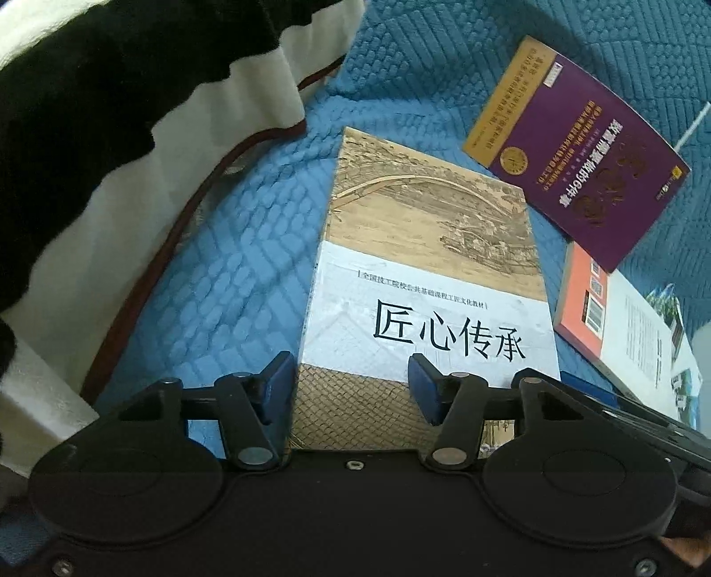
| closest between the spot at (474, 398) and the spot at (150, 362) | the spot at (474, 398) |
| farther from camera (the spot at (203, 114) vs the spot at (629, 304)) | the spot at (629, 304) |
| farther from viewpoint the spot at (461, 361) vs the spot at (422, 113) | the spot at (422, 113) |
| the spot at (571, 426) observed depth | 63 mm |
